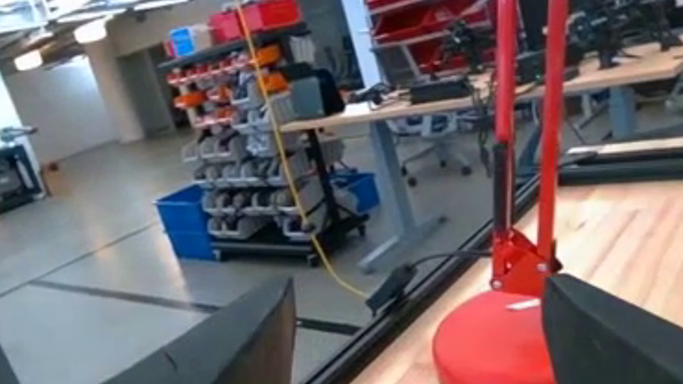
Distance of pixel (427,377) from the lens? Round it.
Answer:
46 cm
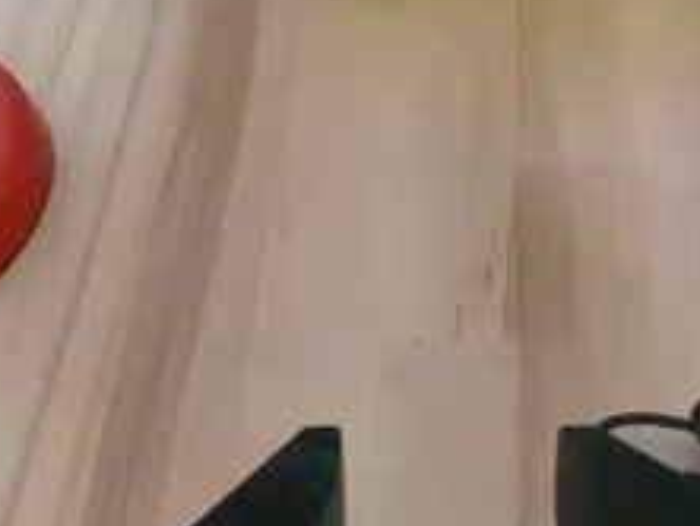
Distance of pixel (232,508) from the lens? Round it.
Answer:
8 cm
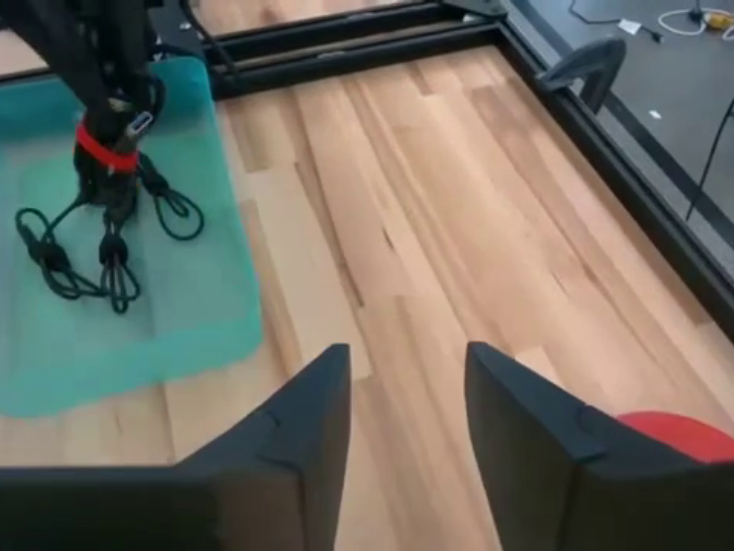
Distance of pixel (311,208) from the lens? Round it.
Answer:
41 cm
